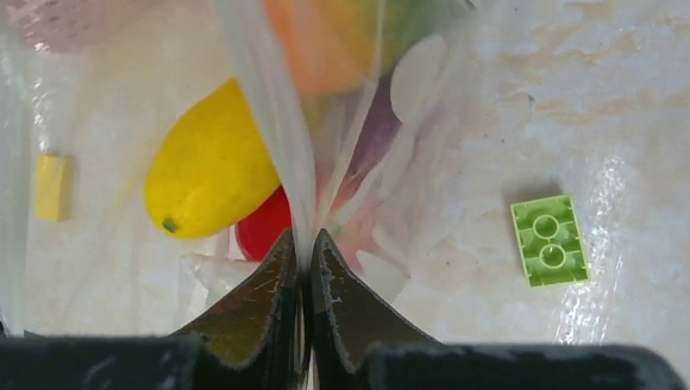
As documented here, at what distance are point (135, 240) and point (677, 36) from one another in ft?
1.216

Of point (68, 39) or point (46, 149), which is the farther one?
point (46, 149)

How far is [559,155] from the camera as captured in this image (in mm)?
298

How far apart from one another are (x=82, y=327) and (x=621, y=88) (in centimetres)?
41.2

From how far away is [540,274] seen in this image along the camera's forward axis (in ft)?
0.947

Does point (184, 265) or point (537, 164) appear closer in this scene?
point (537, 164)

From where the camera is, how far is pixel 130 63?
367 mm

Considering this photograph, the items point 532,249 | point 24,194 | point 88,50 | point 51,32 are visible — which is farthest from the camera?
point 24,194

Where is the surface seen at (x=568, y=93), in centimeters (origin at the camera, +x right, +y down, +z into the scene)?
(12.6, -5.8, 29.3)

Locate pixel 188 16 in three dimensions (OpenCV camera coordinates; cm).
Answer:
(-11.1, -12.6, 35.1)

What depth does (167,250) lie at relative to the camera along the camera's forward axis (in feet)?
1.226

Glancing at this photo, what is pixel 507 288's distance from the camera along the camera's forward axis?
313mm

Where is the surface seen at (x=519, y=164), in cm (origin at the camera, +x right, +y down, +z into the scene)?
(10.1, -1.8, 30.4)

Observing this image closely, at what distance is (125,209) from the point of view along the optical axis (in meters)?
0.380

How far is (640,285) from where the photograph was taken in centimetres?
29.4

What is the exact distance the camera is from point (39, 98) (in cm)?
39.3

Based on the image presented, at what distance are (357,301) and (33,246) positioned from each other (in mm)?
406

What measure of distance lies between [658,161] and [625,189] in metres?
0.023

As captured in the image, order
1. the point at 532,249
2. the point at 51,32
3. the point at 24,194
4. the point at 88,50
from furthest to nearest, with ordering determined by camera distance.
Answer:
1. the point at 24,194
2. the point at 88,50
3. the point at 51,32
4. the point at 532,249

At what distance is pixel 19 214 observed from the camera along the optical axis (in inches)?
16.08

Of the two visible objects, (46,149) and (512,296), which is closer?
(512,296)

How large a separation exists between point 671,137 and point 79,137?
0.396m
